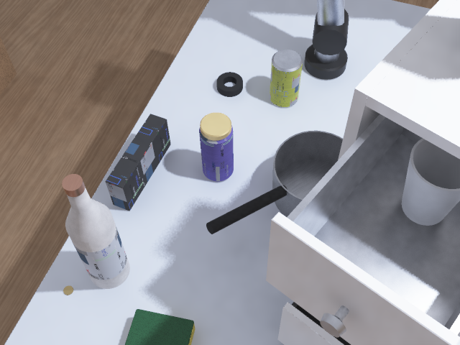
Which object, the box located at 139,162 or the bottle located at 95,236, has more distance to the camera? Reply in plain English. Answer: Between the box located at 139,162 and the bottle located at 95,236, the greater distance from the camera belongs to the box.
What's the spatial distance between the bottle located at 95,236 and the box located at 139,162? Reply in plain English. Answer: The segment joining the bottle located at 95,236 and the box located at 139,162 has a length of 24.6 cm.
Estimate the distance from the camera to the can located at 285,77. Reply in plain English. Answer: From where the picture was taken, the can located at 285,77 is about 124.5 cm away.
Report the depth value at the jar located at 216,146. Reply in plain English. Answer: The estimated depth of the jar located at 216,146 from the camera is 111.2 cm.
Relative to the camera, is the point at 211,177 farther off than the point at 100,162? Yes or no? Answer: No
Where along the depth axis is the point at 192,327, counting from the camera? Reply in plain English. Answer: Measured from the camera, the point at 192,327 is 101.1 cm away.
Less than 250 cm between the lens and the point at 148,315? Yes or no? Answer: Yes
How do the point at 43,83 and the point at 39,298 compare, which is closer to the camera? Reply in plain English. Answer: Out of the point at 43,83 and the point at 39,298, closest to the camera is the point at 39,298.
